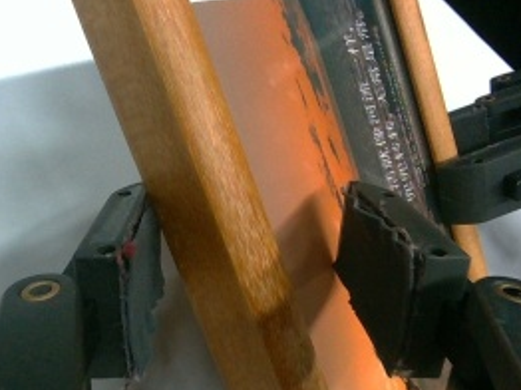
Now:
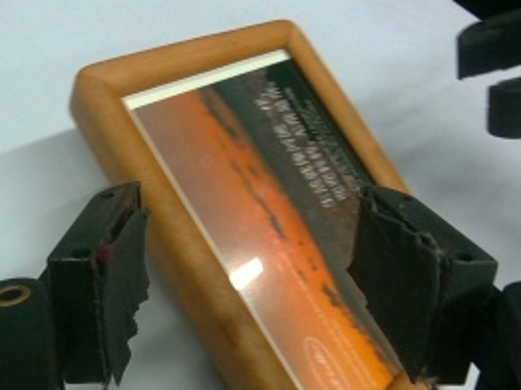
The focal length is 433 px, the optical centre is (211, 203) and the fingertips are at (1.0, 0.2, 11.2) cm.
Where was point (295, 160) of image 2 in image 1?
[375, 137]
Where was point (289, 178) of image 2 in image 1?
[367, 164]
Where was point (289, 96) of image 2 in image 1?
[375, 39]
